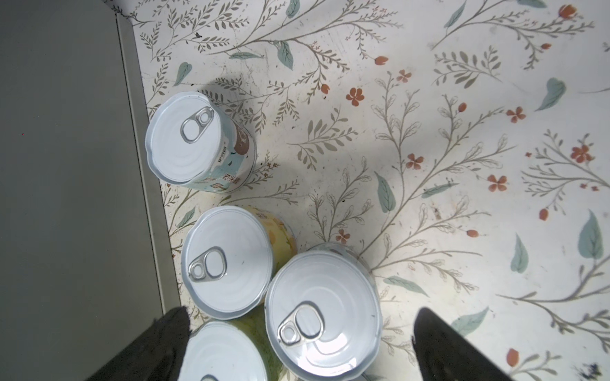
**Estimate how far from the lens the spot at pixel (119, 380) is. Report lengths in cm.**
6.0

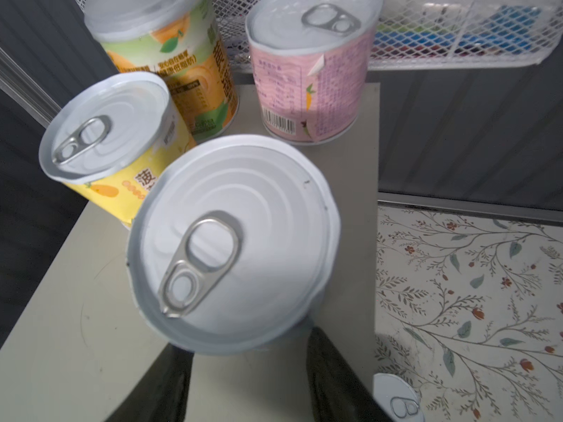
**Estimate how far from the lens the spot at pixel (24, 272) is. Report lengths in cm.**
51.3

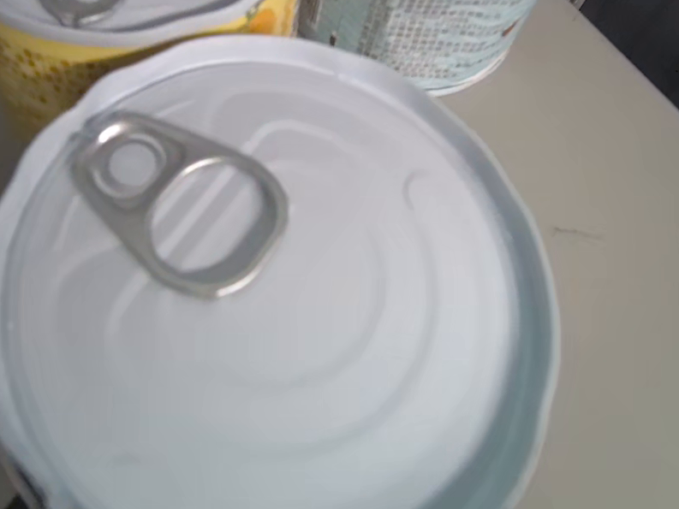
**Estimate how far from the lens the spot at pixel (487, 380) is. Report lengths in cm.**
7.6

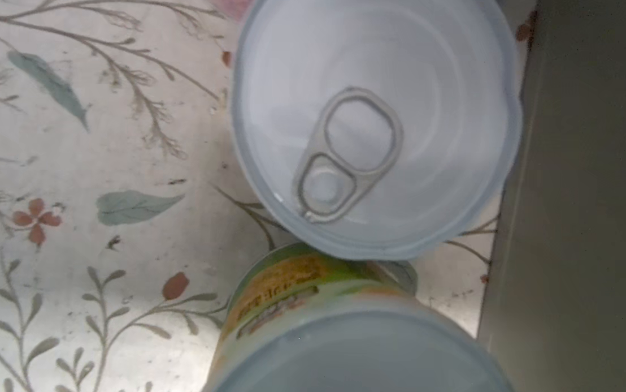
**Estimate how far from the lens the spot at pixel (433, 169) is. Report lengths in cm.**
9.9

